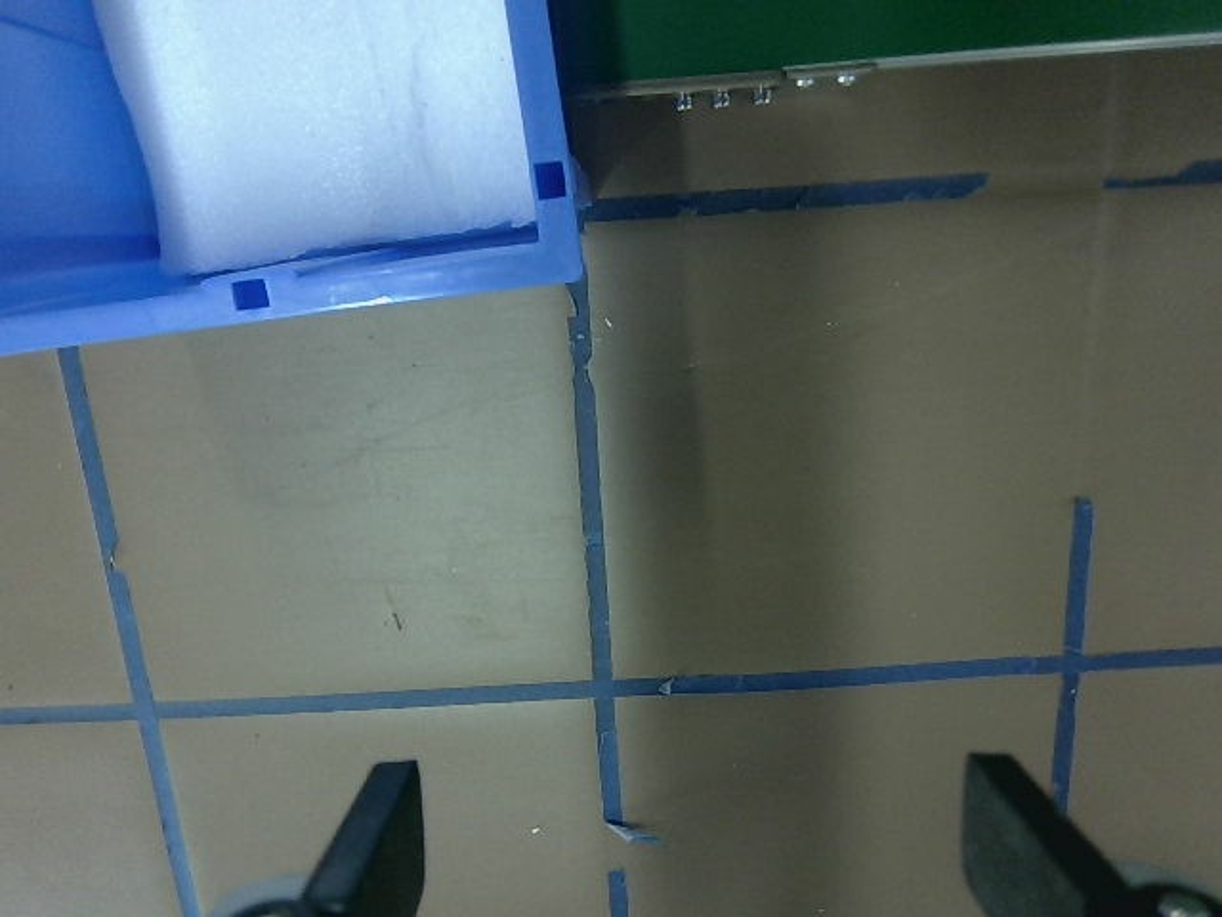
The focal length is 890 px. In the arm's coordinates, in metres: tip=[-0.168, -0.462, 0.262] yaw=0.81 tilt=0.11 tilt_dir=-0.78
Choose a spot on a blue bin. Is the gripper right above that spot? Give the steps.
Blue bin: at (83, 281)
Spot straight below the gripper: (646, 454)
Offset right in the image ≈ -0.209 m
Offset up in the image ≈ 0.089 m
Image right, in the arm's axes = (cos(yaw), sin(yaw)) = (cos(0.81), sin(0.81)) = (0.689, 0.724)
Image up, in the arm's axes = (-sin(yaw), cos(yaw)) = (-0.724, 0.689)
Move = offset right × image right + offset up × image up = -0.209 × (0.689, 0.724) + 0.089 × (-0.724, 0.689) = (-0.208, -0.090) m
Goal = tip + move = (-0.168, -0.462) + (-0.208, -0.090) = (-0.376, -0.552) m
Distance to move = √((-0.208)² + (-0.090)²) = 0.227 m
Lined up (within 0.02 m)? 0.227 ≥ 0.02, so no
